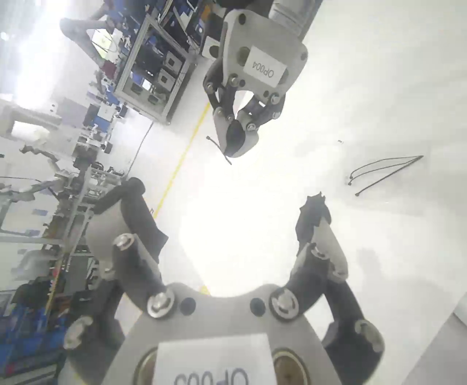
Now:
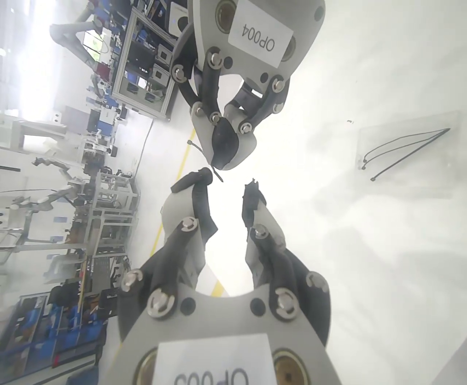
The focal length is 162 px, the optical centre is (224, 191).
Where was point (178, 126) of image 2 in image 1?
[177, 130]
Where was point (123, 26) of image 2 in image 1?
[135, 30]
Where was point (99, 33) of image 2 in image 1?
[110, 33]
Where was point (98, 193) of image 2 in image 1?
[86, 188]
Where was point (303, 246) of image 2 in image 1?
[290, 253]
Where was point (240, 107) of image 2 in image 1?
[249, 113]
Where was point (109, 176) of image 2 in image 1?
[99, 172]
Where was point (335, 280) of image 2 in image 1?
hidden
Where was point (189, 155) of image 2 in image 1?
[186, 157]
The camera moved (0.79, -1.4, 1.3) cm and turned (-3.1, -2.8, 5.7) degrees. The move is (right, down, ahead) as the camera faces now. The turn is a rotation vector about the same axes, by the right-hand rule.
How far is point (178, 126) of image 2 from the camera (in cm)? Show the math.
Match in image 1: (177, 130)
Lens distortion: small
Corrected for the turn = (177, 130) rotated by (3.1, 2.8, -5.7) degrees = (178, 125)
Shift in y = 125 - 126 = -1 px, too small to triangulate
Estimated depth ≈ 270.9 cm
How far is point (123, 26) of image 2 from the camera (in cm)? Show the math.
Match in image 1: (135, 30)
Lens distortion: small
Corrected for the turn = (135, 30) rotated by (3.1, 2.8, -5.7) degrees = (124, 26)
Shift in x = 124 - 123 = 1 px, too small to triangulate
Estimated depth ≈ 257.2 cm
